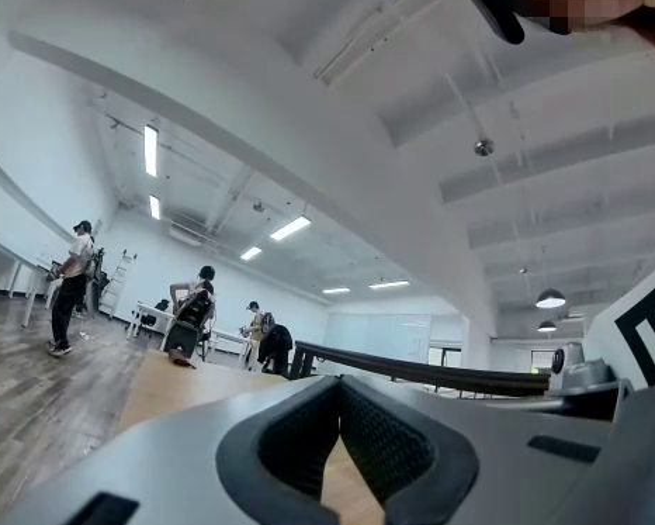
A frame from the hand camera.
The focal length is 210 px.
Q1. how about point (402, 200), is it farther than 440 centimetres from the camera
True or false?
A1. false

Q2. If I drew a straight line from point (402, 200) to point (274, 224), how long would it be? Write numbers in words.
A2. three hundred fifty-one centimetres

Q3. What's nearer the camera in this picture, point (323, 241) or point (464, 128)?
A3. point (464, 128)

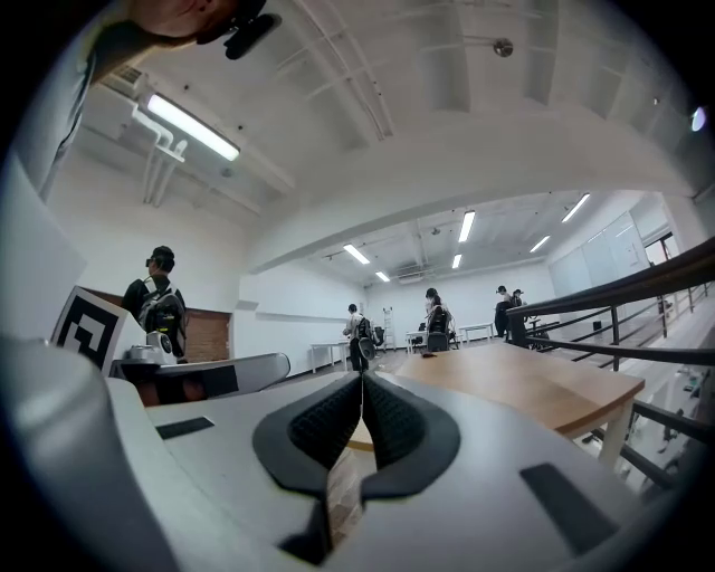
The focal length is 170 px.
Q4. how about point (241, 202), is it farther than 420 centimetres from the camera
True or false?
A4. false

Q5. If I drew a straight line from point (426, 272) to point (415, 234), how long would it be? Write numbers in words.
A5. two hundred twenty-seven centimetres

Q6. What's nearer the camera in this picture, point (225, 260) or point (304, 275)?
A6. point (225, 260)

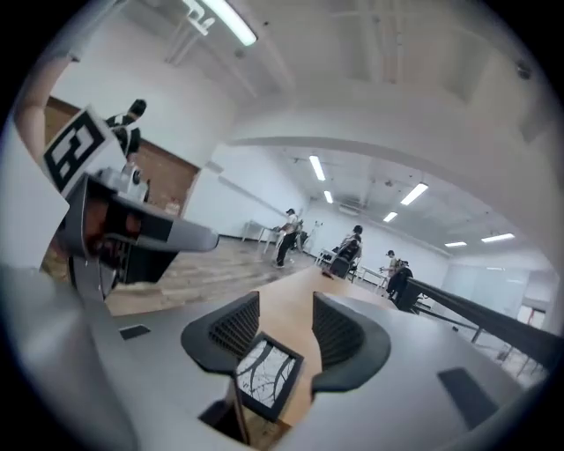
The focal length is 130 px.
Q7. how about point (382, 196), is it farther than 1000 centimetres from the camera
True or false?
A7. false

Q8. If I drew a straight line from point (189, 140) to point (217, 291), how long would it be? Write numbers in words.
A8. two hundred eighty-two centimetres

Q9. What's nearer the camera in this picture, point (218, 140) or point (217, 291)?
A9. point (217, 291)

